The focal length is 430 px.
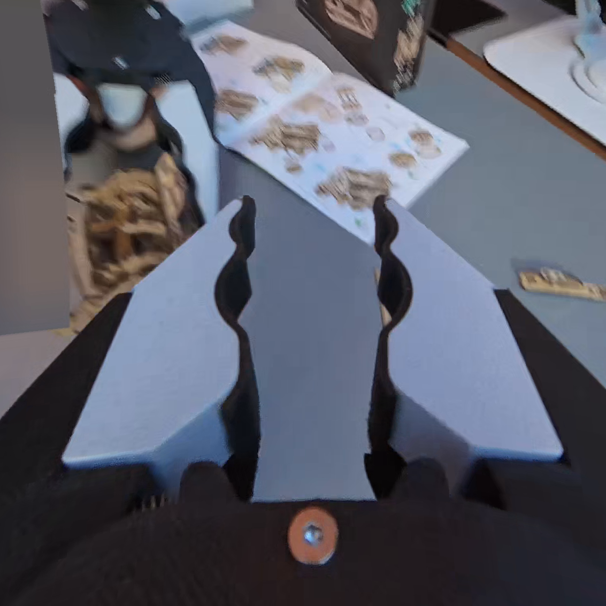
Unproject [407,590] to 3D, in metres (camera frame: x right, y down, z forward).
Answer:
(0.011, 0.030, 0.051)

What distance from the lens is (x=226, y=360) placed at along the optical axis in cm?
8.0

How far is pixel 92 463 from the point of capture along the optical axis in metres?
0.068

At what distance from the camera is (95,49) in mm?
236

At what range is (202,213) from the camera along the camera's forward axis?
0.261 meters

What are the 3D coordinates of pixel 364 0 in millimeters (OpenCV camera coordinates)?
(52, -258, 326)

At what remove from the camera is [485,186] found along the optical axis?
12.66 inches

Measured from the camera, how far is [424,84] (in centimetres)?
38.4

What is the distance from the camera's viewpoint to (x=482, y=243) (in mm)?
297

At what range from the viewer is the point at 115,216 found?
0.228 metres

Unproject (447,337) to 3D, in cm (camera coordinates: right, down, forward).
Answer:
(2.7, 0.6, 8.2)

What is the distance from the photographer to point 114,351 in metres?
0.083
